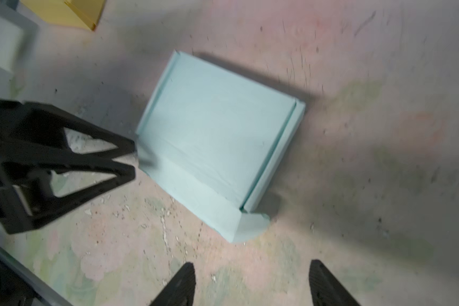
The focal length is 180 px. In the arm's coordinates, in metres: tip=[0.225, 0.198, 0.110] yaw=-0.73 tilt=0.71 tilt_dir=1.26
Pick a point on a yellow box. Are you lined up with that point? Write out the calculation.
Yellow box: pixel (78, 14)
Where the gripper would land if lowered straight down: (279, 236)
Error right in the image ~ -0.309 m
Error up in the image ~ 0.317 m
Image right, in the arm's axes = (cos(yaw), sin(yaw)) = (cos(-0.73), sin(-0.73)) = (0.745, -0.667)
Image up, in the arm's axes = (-sin(yaw), cos(yaw)) = (0.667, 0.745)
Move = error right * image right + error up * image up = -0.309 * (0.745, -0.667) + 0.317 * (0.667, 0.745) = (-0.019, 0.442) m
Goal = tip + move = (0.225, 0.198) + (-0.019, 0.442) = (0.206, 0.640) m
Distance to move = sqrt((-0.019)**2 + 0.442**2) = 0.442 m
Lined up (within 0.02 m)? 0.442 >= 0.02, so no
